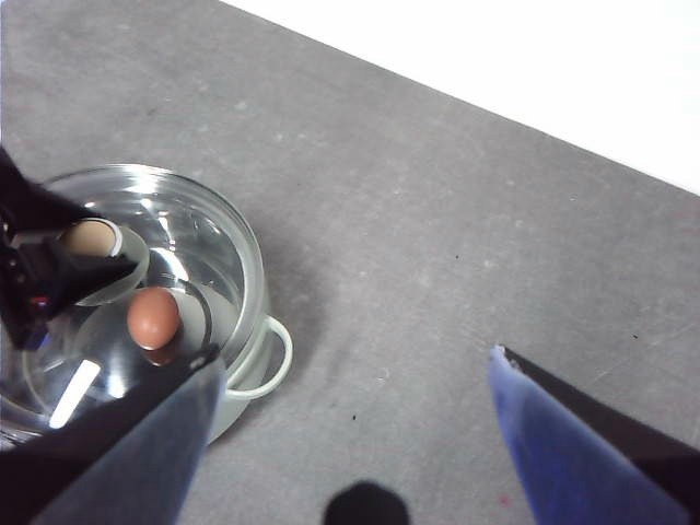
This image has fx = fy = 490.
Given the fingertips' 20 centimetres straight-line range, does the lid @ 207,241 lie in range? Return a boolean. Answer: false
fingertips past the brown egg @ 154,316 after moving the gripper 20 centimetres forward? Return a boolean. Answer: false
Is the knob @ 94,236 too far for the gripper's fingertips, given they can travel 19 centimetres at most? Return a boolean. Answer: true
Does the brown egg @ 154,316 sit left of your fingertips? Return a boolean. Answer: true
